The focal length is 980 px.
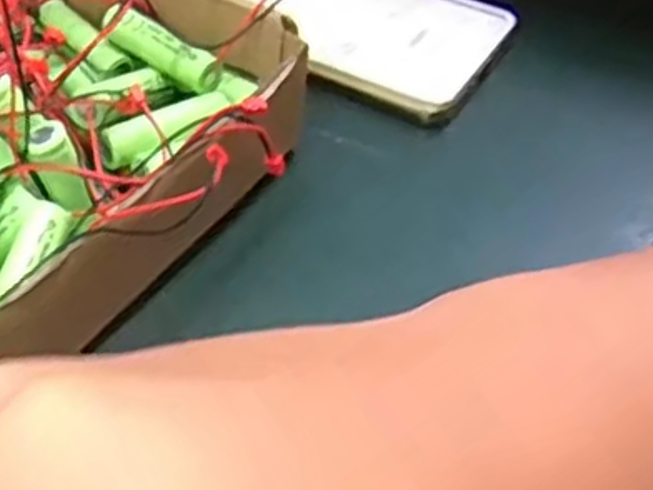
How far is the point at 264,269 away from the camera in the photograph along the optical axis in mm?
329

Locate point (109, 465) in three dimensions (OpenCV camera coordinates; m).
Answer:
(-0.019, 0.019, 0.085)

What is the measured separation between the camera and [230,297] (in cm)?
31.7

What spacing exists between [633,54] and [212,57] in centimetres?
17.5

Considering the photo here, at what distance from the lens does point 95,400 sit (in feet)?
0.296

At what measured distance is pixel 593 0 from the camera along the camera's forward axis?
407 mm

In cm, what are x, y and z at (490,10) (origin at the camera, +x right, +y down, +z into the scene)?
(6.8, -9.8, 41.9)

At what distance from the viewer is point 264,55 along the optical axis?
345 mm

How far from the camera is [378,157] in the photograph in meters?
0.374

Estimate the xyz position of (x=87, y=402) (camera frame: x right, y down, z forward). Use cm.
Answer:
(-2.2, 1.5, 9.0)

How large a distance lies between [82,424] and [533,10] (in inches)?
14.10

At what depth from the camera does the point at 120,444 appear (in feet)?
0.285

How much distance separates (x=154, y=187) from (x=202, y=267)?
47mm

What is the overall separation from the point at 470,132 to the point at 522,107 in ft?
0.084

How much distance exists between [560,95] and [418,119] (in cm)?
5.9

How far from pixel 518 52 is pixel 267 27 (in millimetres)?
120

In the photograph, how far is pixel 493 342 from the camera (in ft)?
0.480

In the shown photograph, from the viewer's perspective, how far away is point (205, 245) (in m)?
0.333
